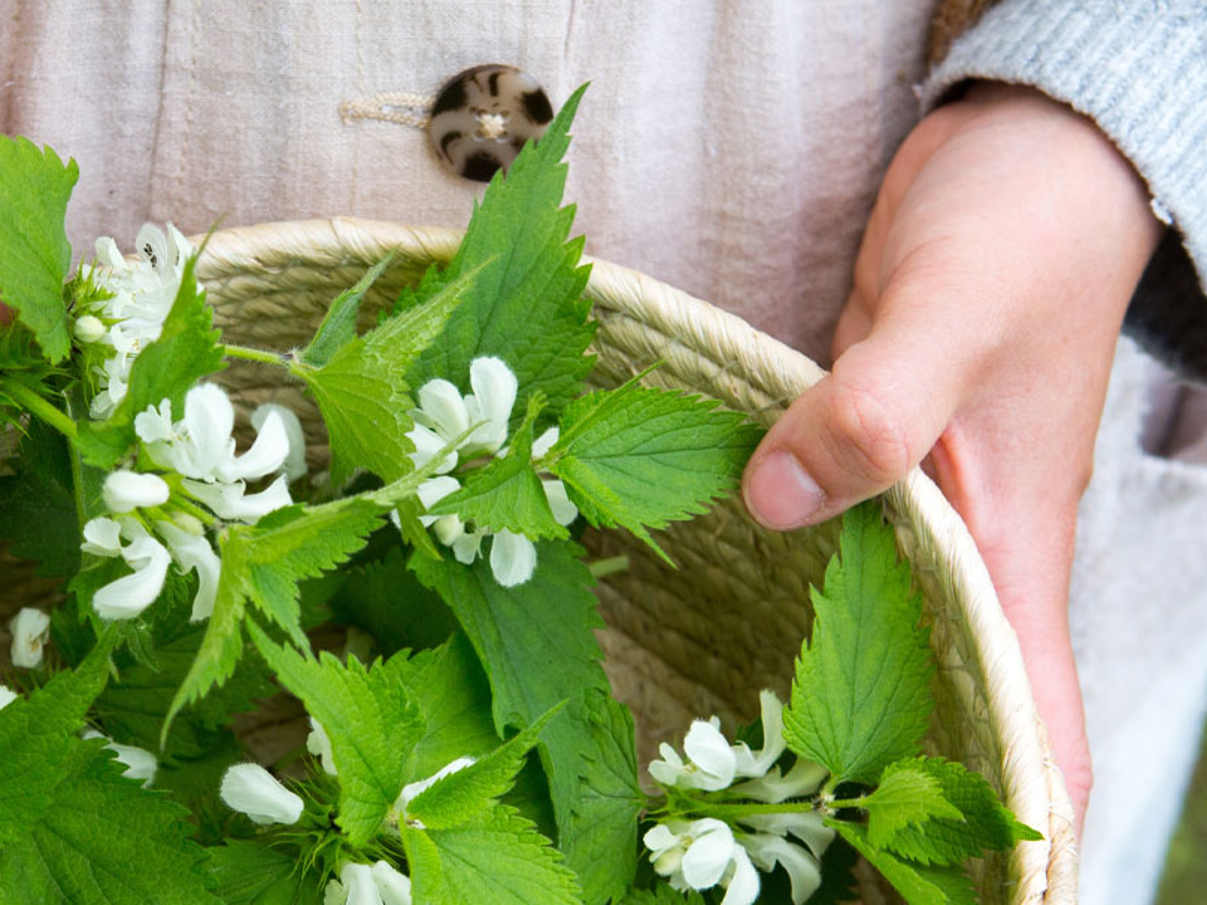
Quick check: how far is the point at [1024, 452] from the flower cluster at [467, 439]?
4.8 inches.
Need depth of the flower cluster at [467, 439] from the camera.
18.5 inches.
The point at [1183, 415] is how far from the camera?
23.5 inches.
